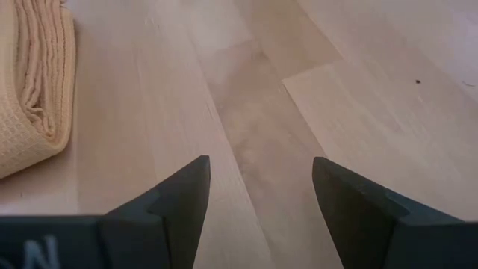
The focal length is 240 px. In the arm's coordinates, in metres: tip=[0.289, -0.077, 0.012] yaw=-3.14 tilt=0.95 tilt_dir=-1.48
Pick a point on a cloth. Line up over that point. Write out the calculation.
Cloth: at (37, 33)
Spot straight below the gripper: (267, 193)
Error right in the picture ~ -0.159 m
Error up in the picture ~ 0.112 m
Picture right, in the arm's axes = (cos(yaw), sin(yaw)) = (cos(-3.14), sin(-3.14)) = (-1.000, -0.002)
Picture up, in the arm's axes = (-sin(yaw), cos(yaw)) = (0.002, -1.000)
Move = error right * picture right + error up * picture up = -0.159 * (-1.000, -0.002) + 0.112 * (0.002, -1.000) = (0.159, -0.112) m
Goal = tip + move = (0.289, -0.077) + (0.159, -0.112) = (0.448, -0.189) m
Length of the move = sqrt(0.159**2 + (-0.112)**2) = 0.194 m
Lined up already (within 0.02 m)? 0.194 >= 0.02, so no
